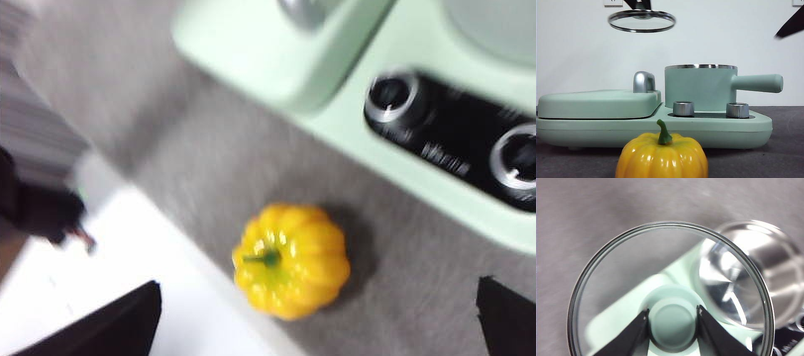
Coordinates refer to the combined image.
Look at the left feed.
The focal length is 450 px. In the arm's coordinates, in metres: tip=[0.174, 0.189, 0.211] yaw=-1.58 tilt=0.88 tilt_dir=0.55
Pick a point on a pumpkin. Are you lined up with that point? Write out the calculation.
Pumpkin: at (289, 260)
Going straight down, the gripper lands at: (484, 324)
Offset right in the image ≈ -0.107 m
Offset up in the image ≈ 0.039 m
Image right, in the arm's axes = (cos(yaw), sin(yaw)) = (cos(-1.58), sin(-1.58)) = (-0.009, -1.000)
Image up, in the arm's axes = (-sin(yaw), cos(yaw)) = (1.000, -0.009)
Move = offset right × image right + offset up × image up = -0.107 × (-0.009, -1.000) + 0.039 × (1.000, -0.009) = (0.040, 0.107) m
Goal = tip + move = (0.174, 0.189) + (0.040, 0.107) = (0.214, 0.296) m
Length of the move = √(0.040² + 0.107²) = 0.114 m
Lined up (within 0.02 m)? 0.114 ≥ 0.02, so no
